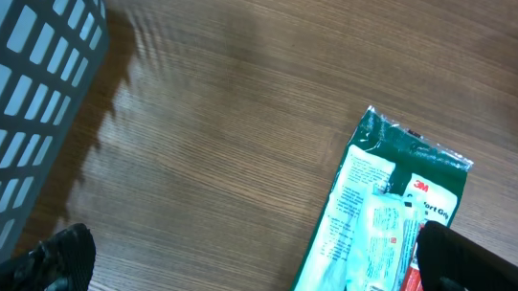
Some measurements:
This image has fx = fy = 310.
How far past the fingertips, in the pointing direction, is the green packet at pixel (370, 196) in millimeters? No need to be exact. 161 mm
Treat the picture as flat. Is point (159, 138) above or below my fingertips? above
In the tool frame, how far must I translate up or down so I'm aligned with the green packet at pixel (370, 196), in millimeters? down by 110 mm
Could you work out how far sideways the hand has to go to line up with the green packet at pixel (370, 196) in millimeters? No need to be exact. right by 106 mm
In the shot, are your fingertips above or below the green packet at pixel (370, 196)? below
